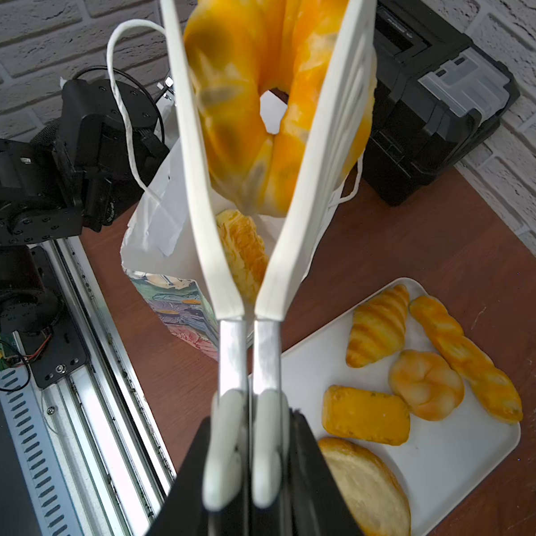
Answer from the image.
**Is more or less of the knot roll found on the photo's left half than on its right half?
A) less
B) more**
A)

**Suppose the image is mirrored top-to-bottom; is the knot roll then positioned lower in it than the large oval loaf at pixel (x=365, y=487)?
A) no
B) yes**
B)

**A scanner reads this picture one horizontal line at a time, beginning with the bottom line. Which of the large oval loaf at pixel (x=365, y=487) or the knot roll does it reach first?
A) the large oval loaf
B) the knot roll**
A)

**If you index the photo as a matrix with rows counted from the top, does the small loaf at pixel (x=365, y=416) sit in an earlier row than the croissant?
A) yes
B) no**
B)

